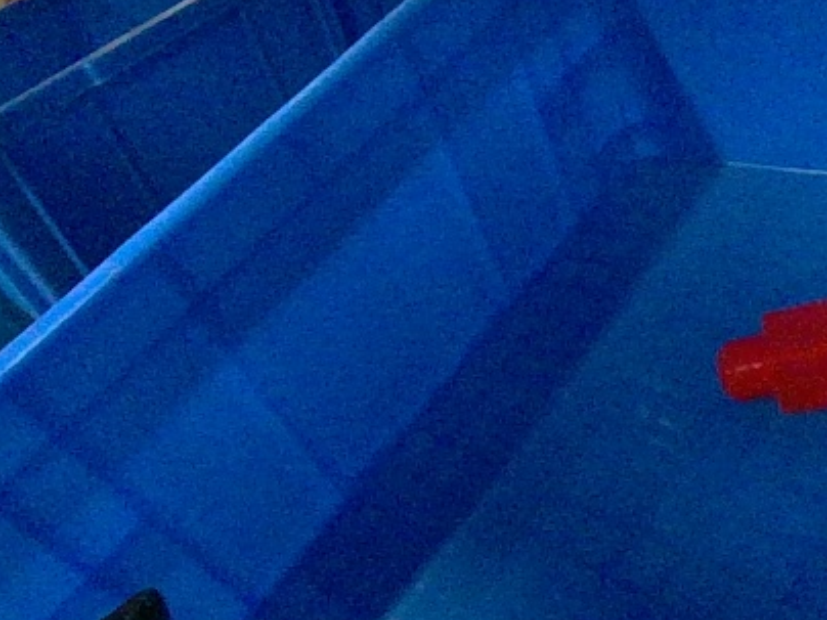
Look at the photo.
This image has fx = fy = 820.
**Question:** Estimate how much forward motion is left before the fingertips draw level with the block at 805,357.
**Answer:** 194 millimeters

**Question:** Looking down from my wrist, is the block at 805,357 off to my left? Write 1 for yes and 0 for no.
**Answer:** 0

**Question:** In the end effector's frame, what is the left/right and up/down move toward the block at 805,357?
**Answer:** 121 millimeters right, then 76 millimeters down

